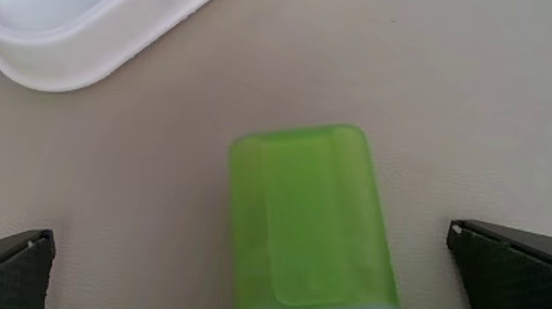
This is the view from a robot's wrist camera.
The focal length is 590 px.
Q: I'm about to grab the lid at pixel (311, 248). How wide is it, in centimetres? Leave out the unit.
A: 2.2
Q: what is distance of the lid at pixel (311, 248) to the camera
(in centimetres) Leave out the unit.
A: 8.4
